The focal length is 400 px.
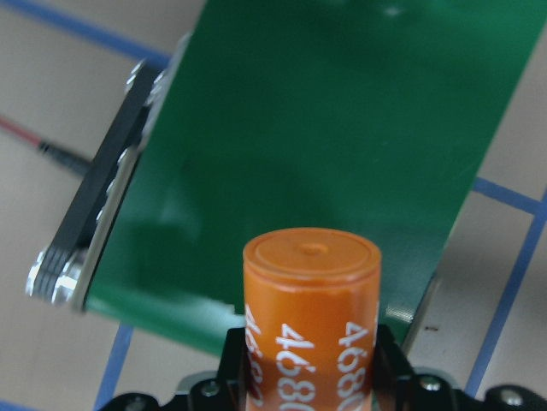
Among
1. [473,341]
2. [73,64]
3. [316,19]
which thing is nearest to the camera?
[316,19]

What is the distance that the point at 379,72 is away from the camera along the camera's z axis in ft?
0.594

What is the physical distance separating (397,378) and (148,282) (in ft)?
0.388

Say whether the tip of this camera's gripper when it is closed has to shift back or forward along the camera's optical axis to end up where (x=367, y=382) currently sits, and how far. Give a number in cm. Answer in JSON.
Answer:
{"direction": "back", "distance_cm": 3.4}

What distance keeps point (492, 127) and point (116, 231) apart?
181mm

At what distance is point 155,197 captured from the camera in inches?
7.11

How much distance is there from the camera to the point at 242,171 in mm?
182

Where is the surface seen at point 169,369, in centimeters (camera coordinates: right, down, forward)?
(-7.1, 10.8, 26.4)

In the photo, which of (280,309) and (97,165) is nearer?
(280,309)

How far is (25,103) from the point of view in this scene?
243 millimetres

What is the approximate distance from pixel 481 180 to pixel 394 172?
0.381 ft

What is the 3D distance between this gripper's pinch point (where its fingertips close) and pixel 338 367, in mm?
45

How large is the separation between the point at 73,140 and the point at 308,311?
8.00 inches

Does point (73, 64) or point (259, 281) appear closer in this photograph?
point (259, 281)

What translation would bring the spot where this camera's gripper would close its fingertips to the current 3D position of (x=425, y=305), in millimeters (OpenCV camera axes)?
(60, -10, 32)

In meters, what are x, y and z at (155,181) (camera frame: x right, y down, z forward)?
(-0.055, -0.012, 0.180)

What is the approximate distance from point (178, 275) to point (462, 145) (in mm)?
146

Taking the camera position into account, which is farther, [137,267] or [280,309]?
[137,267]

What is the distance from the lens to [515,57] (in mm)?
183

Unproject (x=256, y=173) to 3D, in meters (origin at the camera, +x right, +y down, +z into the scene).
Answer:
(-0.009, -0.015, 0.182)

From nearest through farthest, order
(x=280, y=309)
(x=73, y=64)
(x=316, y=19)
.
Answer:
(x=280, y=309)
(x=316, y=19)
(x=73, y=64)

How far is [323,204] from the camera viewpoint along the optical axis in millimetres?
185

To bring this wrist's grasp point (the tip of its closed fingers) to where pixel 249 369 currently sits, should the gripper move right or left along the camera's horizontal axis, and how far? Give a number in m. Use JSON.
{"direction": "left", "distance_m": 0.021}

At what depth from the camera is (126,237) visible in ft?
0.595

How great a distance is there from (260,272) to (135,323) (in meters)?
0.098

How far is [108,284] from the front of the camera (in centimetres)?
18.3

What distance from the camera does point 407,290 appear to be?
0.622 feet
